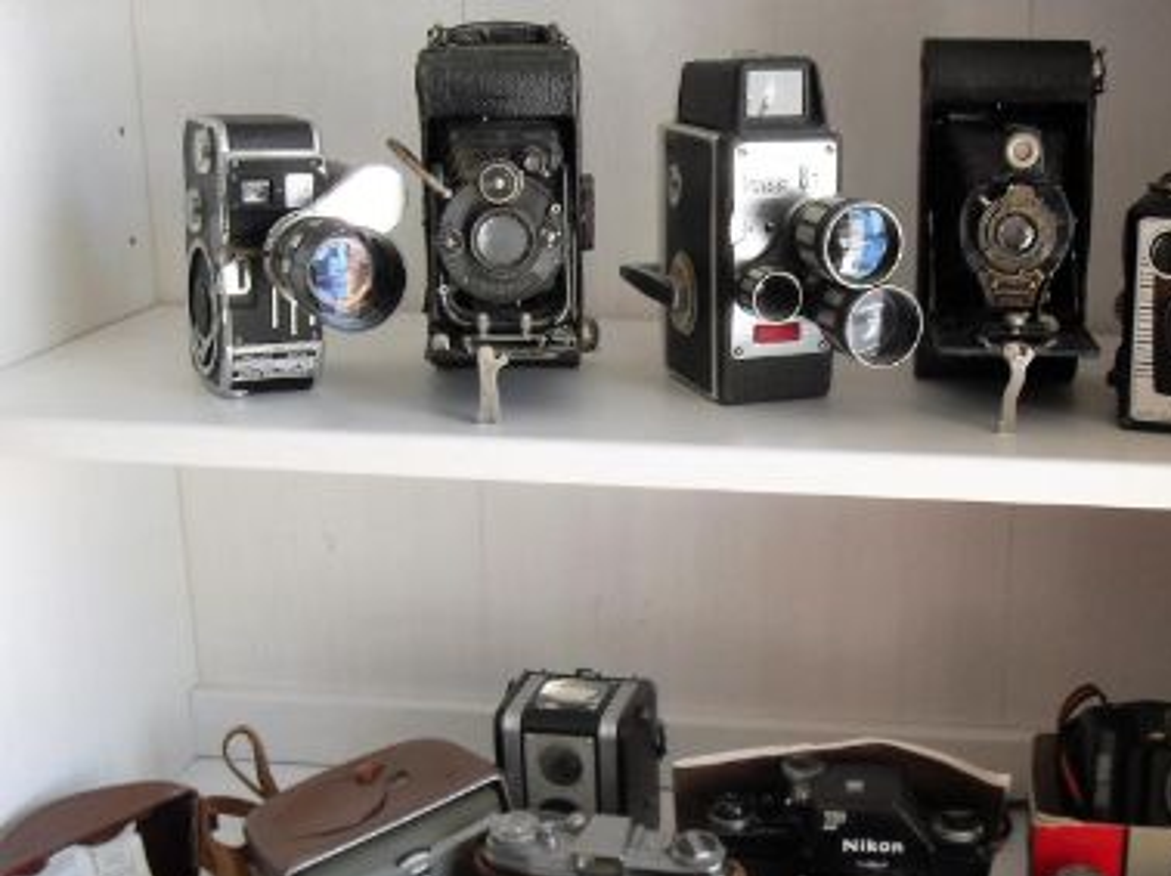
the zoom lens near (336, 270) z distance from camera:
4.0 ft
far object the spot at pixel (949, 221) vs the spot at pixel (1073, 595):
the spot at pixel (1073, 595)
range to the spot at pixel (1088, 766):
4.2 ft
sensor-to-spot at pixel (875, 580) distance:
4.8 ft
